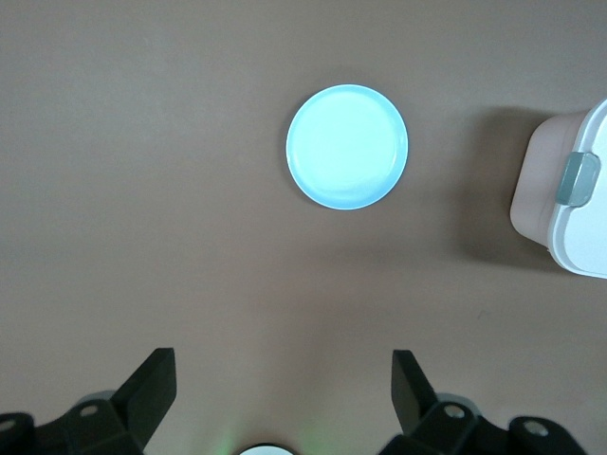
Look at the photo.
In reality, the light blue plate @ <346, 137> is 7.3 inches wide.
